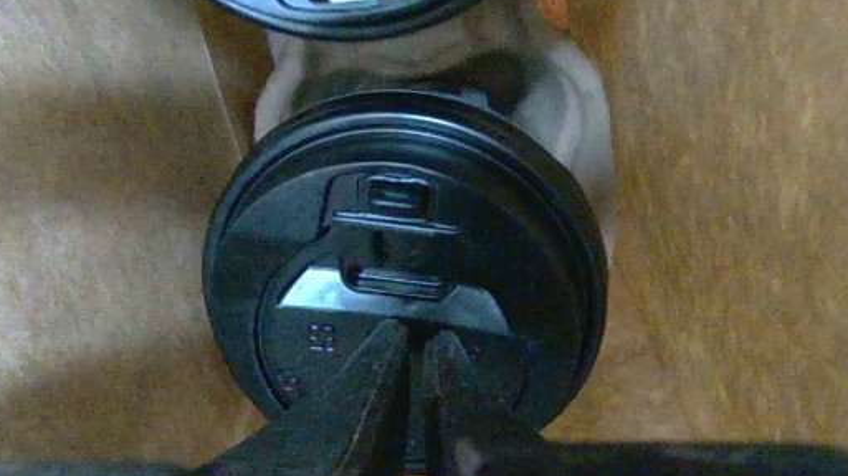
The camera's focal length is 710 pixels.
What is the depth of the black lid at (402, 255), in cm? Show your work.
True size ~ 10.3 cm
Endpoints: (206, 246), (605, 266)
Size in pixels = sqrt((605 - 206)**2 + (266 - 246)**2) = 400 px
Depth = focal length * true size / size in pixels = 710 * 10.3 / 400 = 18.3 cm
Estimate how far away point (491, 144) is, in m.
0.170
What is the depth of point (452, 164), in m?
0.170
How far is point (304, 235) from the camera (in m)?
0.181
